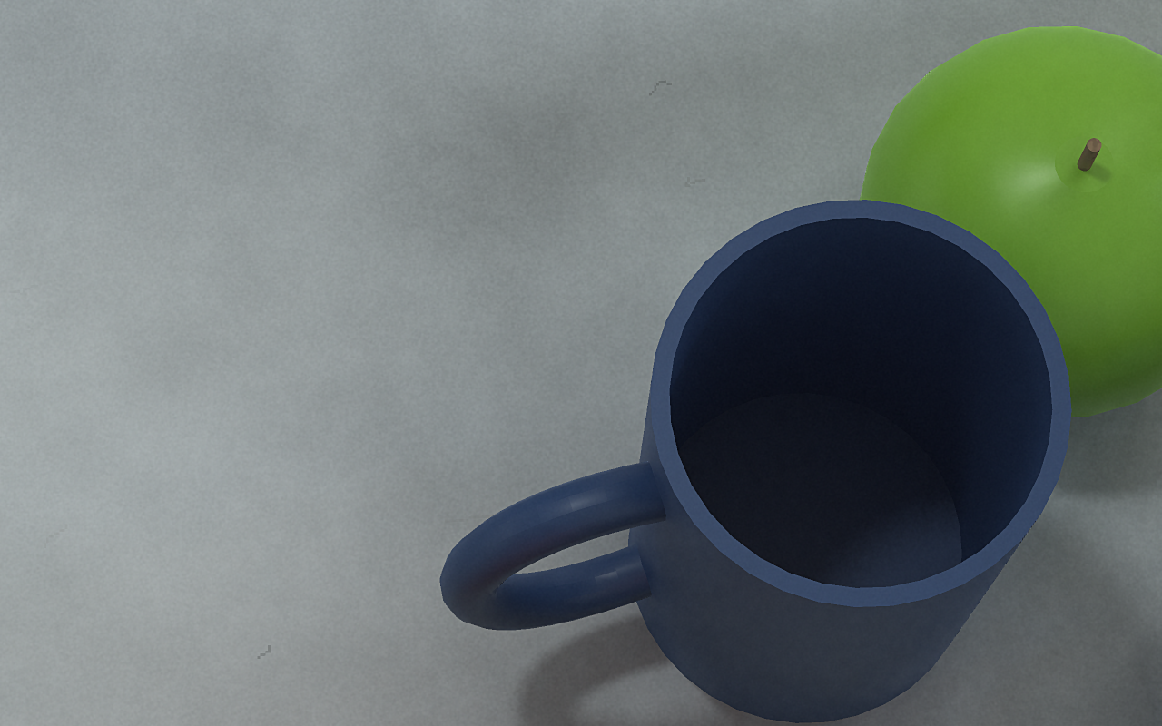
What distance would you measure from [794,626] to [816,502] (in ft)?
0.310

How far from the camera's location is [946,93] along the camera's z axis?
0.576 meters

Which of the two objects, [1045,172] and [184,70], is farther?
[184,70]

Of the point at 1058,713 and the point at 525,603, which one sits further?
the point at 1058,713

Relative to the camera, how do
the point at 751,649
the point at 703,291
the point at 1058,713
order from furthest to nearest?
the point at 1058,713
the point at 751,649
the point at 703,291

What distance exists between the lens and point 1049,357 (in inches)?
19.86

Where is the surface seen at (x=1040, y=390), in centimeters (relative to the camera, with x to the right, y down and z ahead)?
(7.3, 0.4, 51.2)

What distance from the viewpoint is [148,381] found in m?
0.616

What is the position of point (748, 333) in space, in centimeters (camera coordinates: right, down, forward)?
(2.9, -0.5, 56.3)

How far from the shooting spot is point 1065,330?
0.564 meters

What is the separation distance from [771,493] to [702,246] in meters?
0.052

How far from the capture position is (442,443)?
24.18 inches

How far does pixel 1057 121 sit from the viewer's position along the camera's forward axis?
0.564 meters

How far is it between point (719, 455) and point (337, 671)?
0.083 m

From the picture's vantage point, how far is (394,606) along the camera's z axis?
60.6 cm

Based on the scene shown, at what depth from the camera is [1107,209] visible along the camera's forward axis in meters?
0.560

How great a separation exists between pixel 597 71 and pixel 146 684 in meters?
0.149
